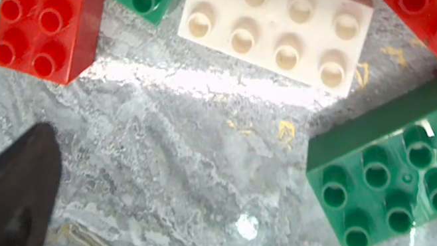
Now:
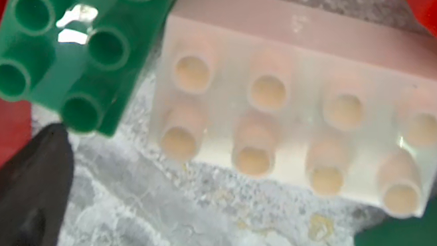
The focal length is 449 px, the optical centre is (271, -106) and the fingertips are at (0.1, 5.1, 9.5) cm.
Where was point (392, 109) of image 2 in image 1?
[329, 13]
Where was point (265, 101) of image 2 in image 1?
[253, 1]
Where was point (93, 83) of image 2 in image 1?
out of view
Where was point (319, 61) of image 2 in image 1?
out of view
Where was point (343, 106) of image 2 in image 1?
[299, 9]
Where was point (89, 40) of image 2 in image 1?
out of view
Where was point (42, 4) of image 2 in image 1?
out of view
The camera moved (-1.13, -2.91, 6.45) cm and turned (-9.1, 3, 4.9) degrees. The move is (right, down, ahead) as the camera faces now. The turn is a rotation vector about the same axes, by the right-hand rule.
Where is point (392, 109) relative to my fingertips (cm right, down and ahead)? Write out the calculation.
Match in image 1: (329, 13)
Lens distortion: small
Corrected for the turn = (329, 13) rotated by (9.1, -3, -4.9) degrees = (311, -65)
Parallax in y = -65 - 109 = -174 px
Pixels from centre = -65 - (-106) = 41 px
Depth = (focal length * move down - pixels from centre * move ahead) / parallax = (449 * (-2.91) - 41 * 6.45) / (-174) = (-1306.59 - 264.45) / (-174) = -1571.04 / (-174) = 9.0 cm
Right of the camera ≈ 2.4 cm
Down from the camera ≈ 4.0 cm
From the fingertips = (right, down, depth) - fingertips = (2.4, 4.0, 9.0) - (0.1, 5.1, 9.5) = (2.3, -1.1, -0.5) cm
If I closed now, would that point be between the fingertips? maybe
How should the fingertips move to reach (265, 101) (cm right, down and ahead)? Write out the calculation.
Match in image 1: (253, 1)
Lens distortion: small
Corrected for the turn = (253, 1) rotated by (9.1, -3, -4.9) degrees = (236, -70)
Parallax in y = -70 - 101 = -171 px
Pixels from centre = -70 - (-106) = 36 px
Depth = (focal length * move down - pixels from centre * move ahead) / parallax = (449 * (-2.91) - 36 * 6.45) / (-171) = (-1306.59 - 232.2) / (-171) = -1538.79 / (-171) = 9.0 cm
Right of the camera ≈ -0.1 cm
Down from the camera ≈ 3.9 cm
From the fingertips = (right, down, depth) - fingertips = (-0.1, 3.9, 9.0) - (0.1, 5.1, 9.5) = (-0.2, -1.2, -0.5) cm
If I closed now, would that point be between the fingertips? maybe
